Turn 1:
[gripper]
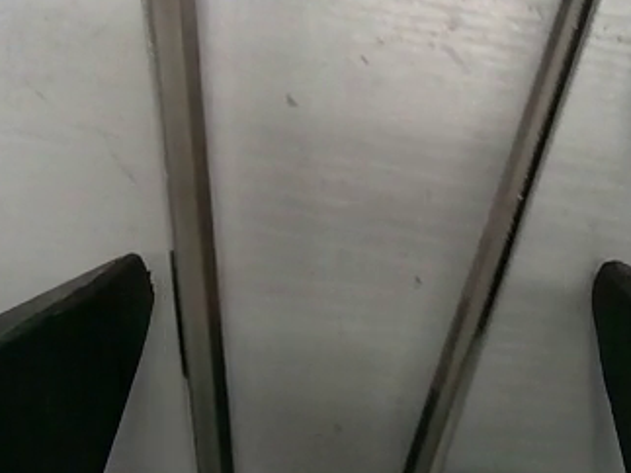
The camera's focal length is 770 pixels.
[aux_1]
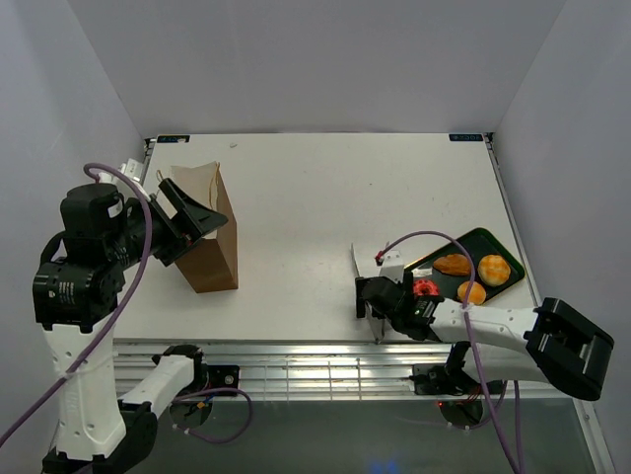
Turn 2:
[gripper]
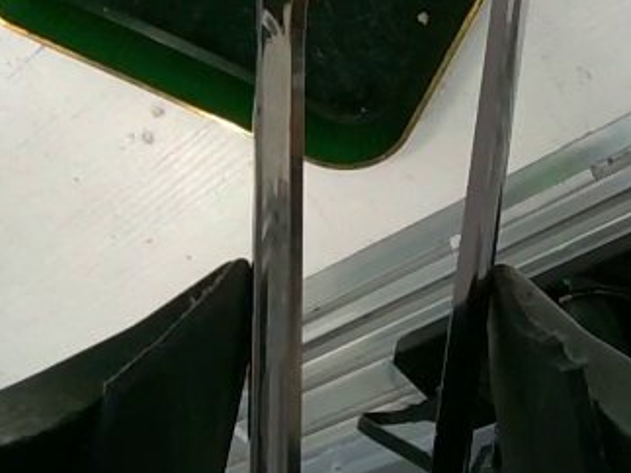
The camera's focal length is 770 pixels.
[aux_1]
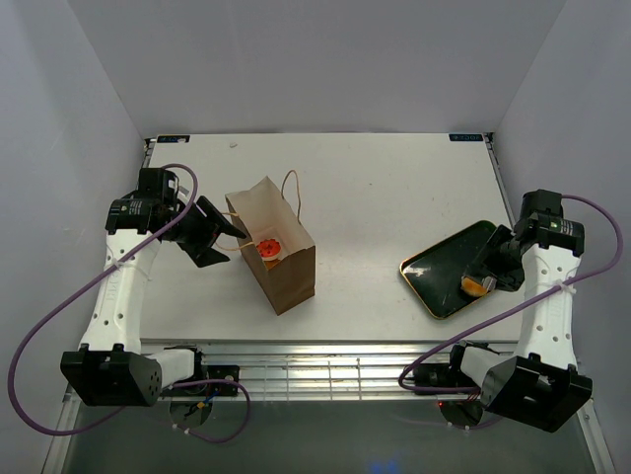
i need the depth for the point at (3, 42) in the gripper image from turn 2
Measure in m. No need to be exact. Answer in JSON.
{"result_m": 0.33}

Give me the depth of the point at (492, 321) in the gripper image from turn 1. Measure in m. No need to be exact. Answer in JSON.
{"result_m": 0.15}

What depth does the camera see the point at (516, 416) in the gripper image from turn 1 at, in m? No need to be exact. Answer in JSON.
{"result_m": 0.15}

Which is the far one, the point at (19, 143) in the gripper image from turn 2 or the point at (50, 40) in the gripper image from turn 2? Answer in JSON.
{"result": "point at (19, 143) in the gripper image from turn 2"}

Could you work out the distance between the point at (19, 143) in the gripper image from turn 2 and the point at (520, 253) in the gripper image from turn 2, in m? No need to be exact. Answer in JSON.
{"result_m": 0.24}

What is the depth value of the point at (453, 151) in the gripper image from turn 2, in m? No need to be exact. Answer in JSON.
{"result_m": 0.32}

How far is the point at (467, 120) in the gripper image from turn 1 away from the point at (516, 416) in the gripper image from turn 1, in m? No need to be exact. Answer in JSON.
{"result_m": 0.06}

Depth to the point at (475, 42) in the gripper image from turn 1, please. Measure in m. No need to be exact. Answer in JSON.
{"result_m": 0.14}

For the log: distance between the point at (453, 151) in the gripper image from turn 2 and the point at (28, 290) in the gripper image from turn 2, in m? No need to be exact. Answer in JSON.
{"result_m": 0.25}

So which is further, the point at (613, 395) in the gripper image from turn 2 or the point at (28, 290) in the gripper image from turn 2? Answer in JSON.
{"result": "point at (28, 290) in the gripper image from turn 2"}

